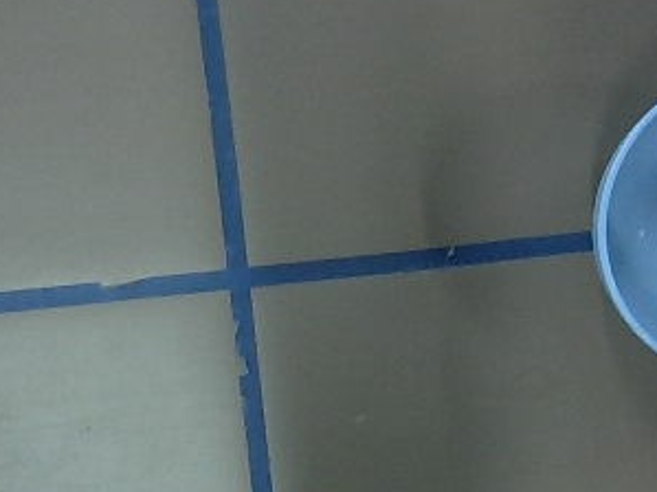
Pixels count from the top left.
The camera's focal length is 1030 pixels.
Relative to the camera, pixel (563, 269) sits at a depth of 0.489 m.
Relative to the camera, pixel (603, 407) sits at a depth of 0.498 m.
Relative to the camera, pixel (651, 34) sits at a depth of 0.479 m.
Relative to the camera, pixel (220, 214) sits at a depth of 0.474 m.
